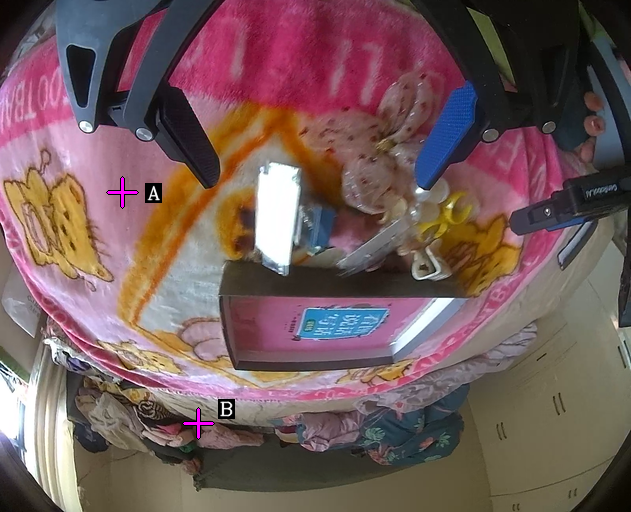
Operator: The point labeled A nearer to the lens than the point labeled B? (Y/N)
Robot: Y.
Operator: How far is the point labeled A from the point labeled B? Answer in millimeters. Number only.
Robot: 1730
